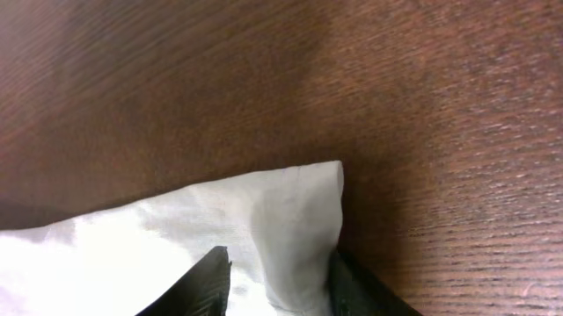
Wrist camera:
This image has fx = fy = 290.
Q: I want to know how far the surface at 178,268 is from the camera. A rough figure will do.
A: Looks like 0.12 meters.
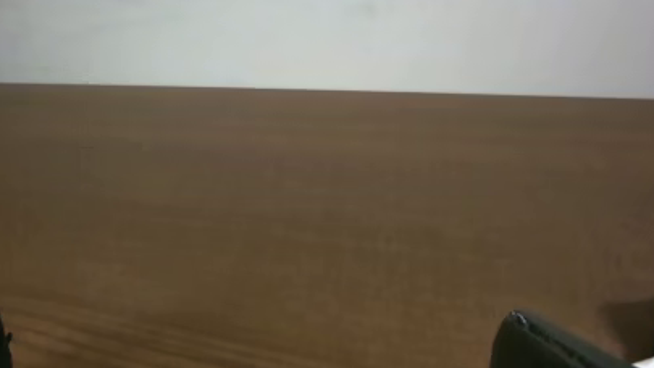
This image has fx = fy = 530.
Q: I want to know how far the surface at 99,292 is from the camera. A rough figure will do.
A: Looks like 0.35 meters.
